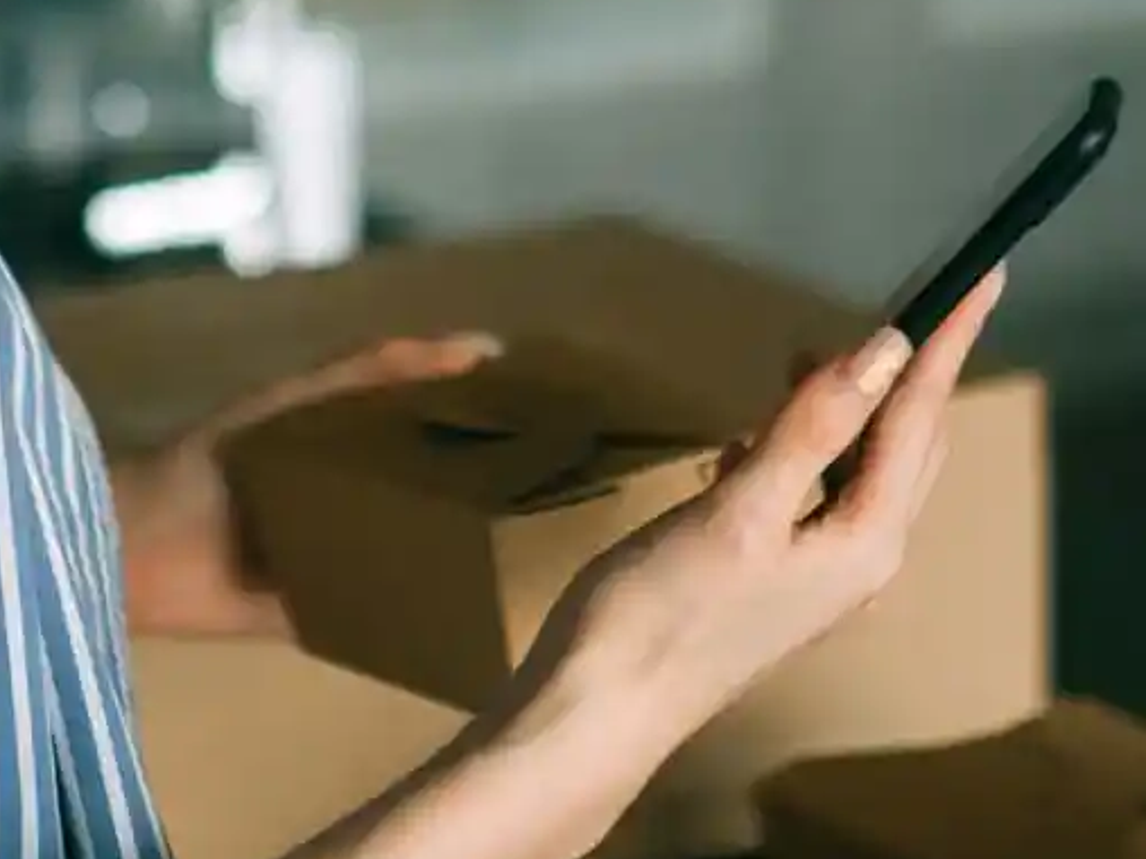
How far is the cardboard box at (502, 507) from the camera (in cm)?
146.6
